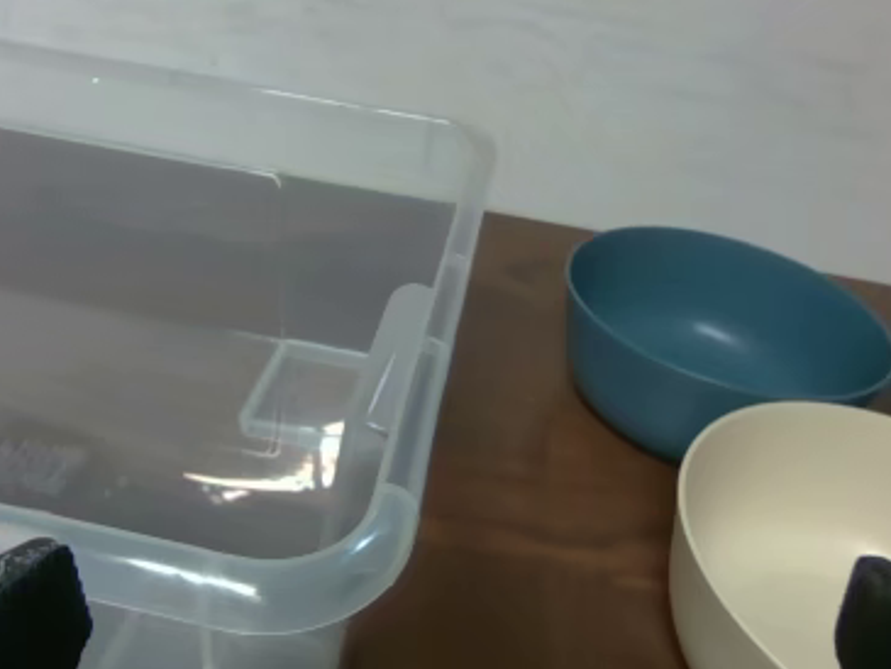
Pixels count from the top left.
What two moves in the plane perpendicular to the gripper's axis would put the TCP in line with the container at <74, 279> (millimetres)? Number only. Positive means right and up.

(-194, -75)

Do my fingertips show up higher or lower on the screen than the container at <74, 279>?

lower

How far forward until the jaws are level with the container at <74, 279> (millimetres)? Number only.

304

